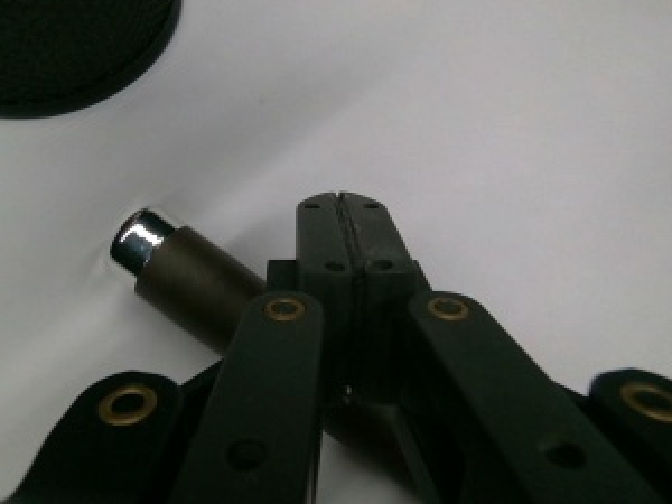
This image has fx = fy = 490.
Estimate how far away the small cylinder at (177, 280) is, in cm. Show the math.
Physical span ≈ 1.9 cm
Edges: (158, 308), (207, 238)
Span in the image = √((207 - 158)² + (308 - 238)²) = 85 px
Depth = focal length × physical span / span in the image = 490 × 1.9 / 85 = 11.0 cm
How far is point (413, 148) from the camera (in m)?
0.138
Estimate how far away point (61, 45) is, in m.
0.115
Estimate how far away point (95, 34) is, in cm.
11.8
